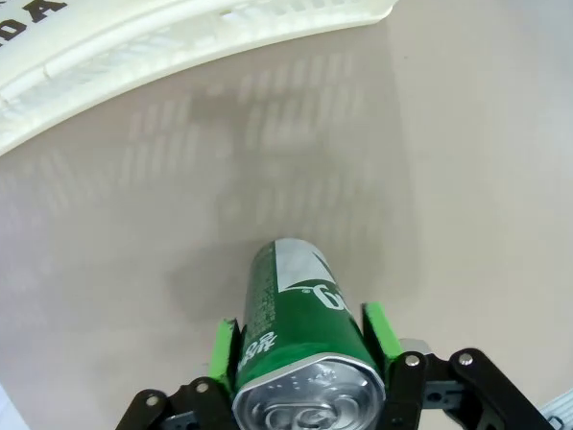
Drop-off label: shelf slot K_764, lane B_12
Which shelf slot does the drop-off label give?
K_764
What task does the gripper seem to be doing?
Grasping a drink can
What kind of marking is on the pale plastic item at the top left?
Dark capital letters
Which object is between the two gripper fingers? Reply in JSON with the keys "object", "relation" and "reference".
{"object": "green can", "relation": "between", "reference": "gripper fingers"}
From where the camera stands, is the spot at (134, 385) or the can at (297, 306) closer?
That's the can at (297, 306).
